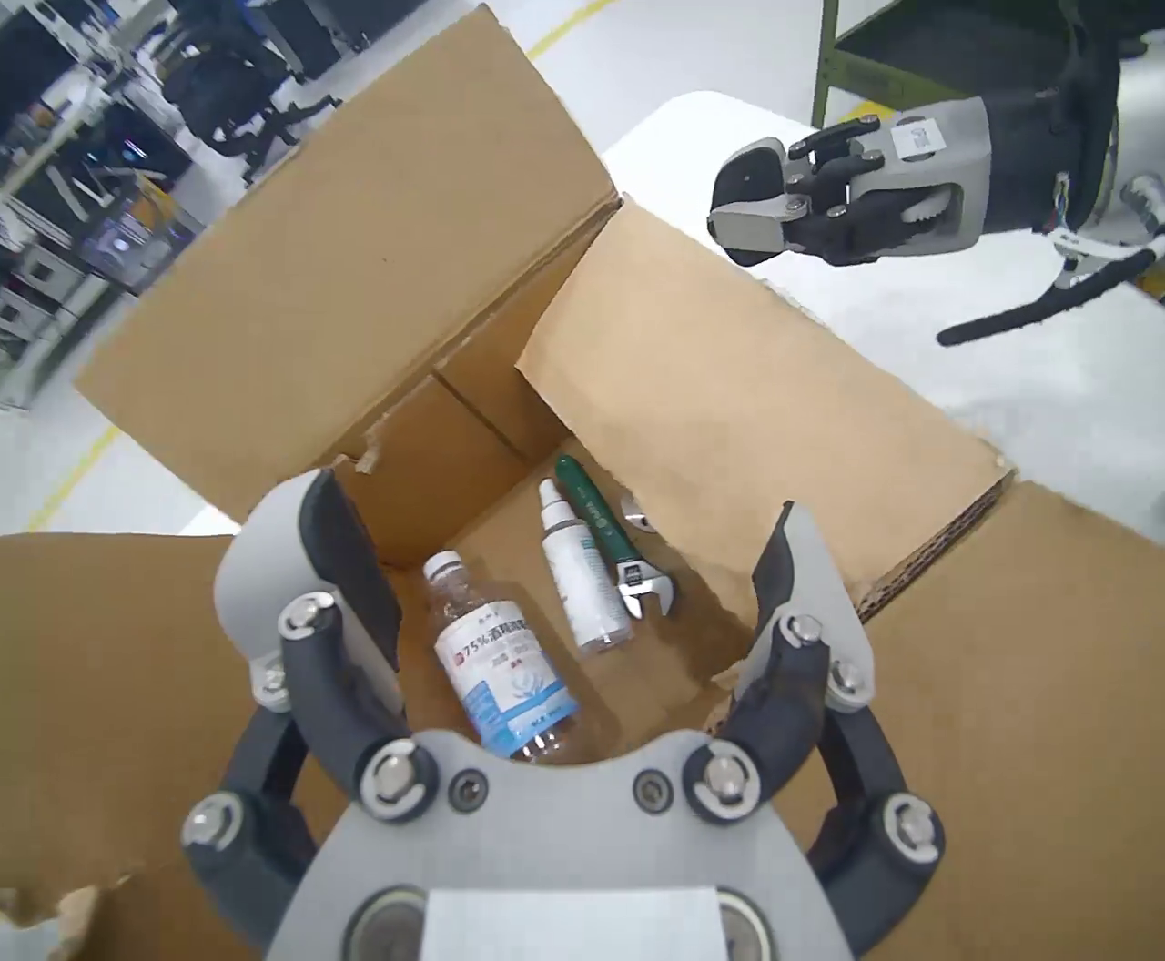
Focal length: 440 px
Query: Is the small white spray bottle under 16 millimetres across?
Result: No.
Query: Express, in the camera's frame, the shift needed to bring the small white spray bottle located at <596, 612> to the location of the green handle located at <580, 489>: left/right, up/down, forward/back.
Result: Left 10 millimetres, then up 85 millimetres, then forward 42 millimetres.
